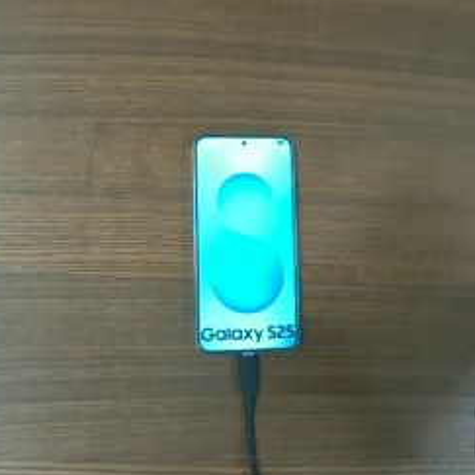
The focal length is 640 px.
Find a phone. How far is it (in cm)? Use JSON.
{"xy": [243, 167], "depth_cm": 43.6}
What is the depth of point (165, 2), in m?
0.45
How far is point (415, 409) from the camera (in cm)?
44.5
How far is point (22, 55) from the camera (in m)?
0.43
